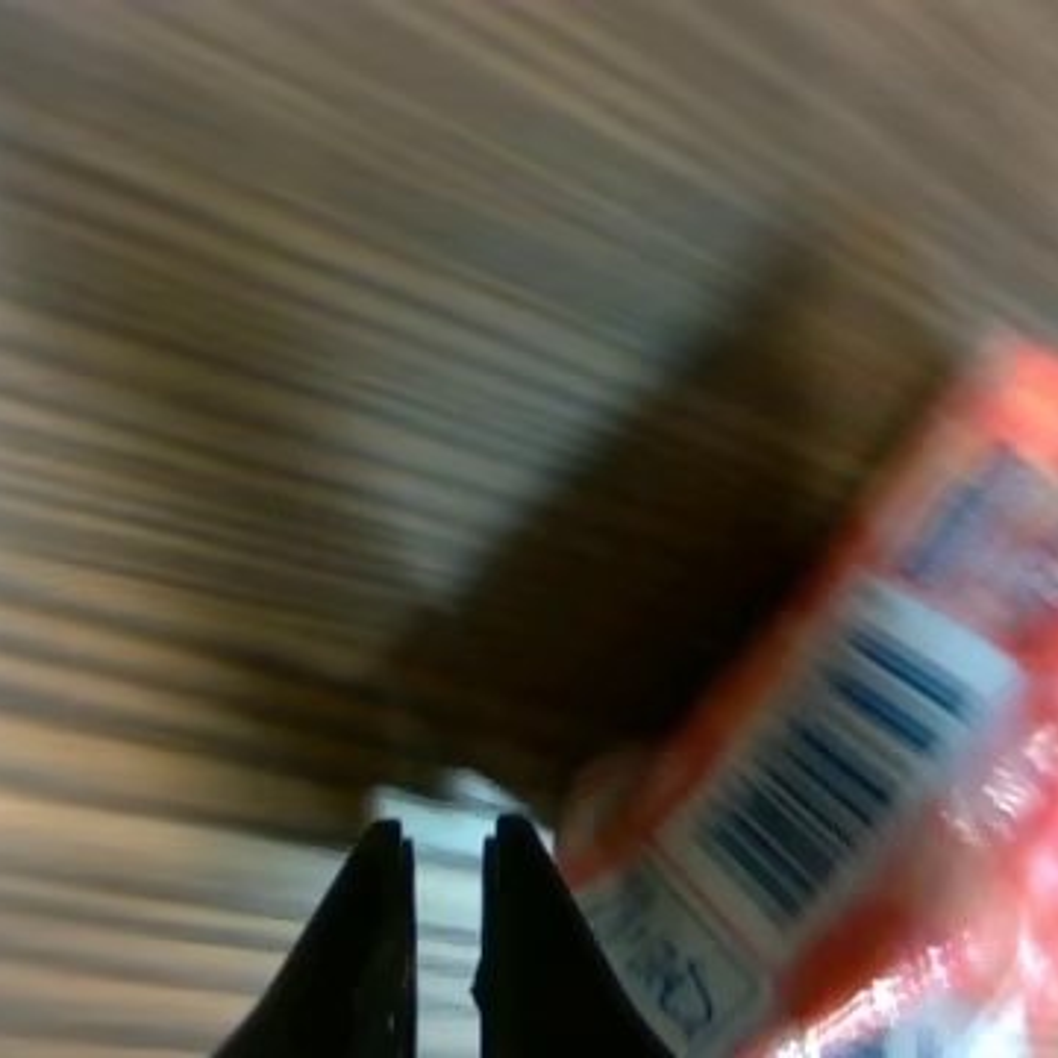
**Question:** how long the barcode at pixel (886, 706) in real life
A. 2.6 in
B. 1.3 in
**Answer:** B

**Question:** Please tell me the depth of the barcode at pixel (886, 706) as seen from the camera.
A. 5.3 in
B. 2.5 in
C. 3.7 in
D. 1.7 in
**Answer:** C

